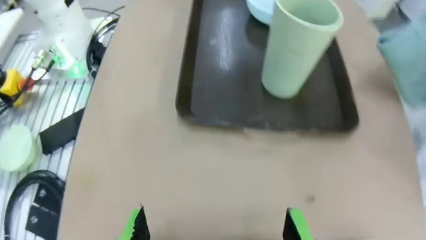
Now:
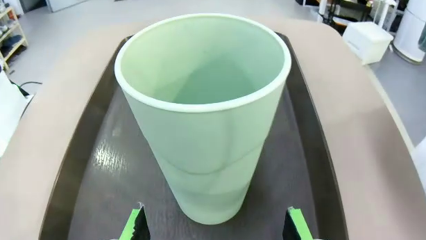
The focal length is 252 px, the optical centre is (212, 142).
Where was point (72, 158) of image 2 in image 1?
[186, 55]
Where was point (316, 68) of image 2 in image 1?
hidden
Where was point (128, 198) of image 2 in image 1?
[231, 80]
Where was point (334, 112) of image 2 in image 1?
[348, 46]
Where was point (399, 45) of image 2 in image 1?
[404, 7]
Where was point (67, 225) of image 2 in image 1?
[189, 96]
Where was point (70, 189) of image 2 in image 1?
[188, 74]
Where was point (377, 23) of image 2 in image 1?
out of view
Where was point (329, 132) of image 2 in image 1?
[345, 57]
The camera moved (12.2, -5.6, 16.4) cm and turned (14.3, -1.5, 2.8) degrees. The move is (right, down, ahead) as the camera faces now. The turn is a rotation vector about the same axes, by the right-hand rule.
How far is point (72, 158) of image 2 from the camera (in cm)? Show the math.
Same point in image 1: (186, 55)
Lens distortion: too large to triangulate
Depth ≈ 25.4 cm
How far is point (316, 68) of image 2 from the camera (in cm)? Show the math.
Same point in image 1: hidden, so can't triangulate
Depth ≈ 36.9 cm
